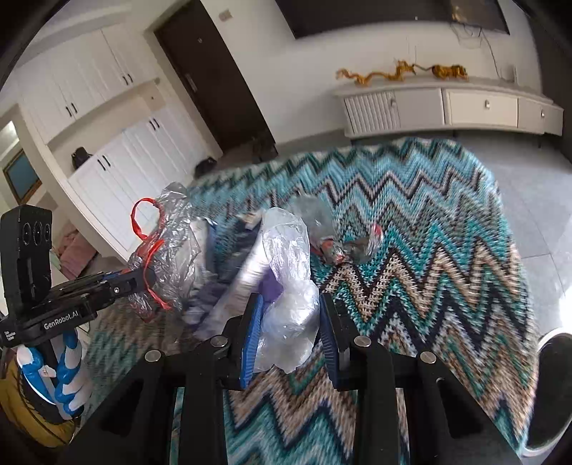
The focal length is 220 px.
### Out of the surface at (429, 243) and the crumpled white plastic bag at (290, 265), which is closer in?
(A) the surface at (429, 243)
(B) the crumpled white plastic bag at (290, 265)
B

### Out of the surface at (350, 367) and the surface at (444, 279), which is closer in?
(A) the surface at (350, 367)
(B) the surface at (444, 279)
A

### Out of the surface at (363, 210) and the surface at (413, 75), which is closer in?
(A) the surface at (413, 75)
(B) the surface at (363, 210)
B

### Out of the surface at (247, 116) and the surface at (384, 301), which is closer in?
(A) the surface at (384, 301)
(B) the surface at (247, 116)
A

### I need the actual distance from the crumpled white plastic bag at (290, 265) to the surface at (429, 243), not the on-screen one.
(A) 5.5 inches
(B) 2.7 inches
A

### How far off is the surface at (247, 116) from the surface at (413, 75)?
(A) 46.6 inches
(B) 67.7 inches
(C) 22.1 inches
(D) 32.1 inches
B

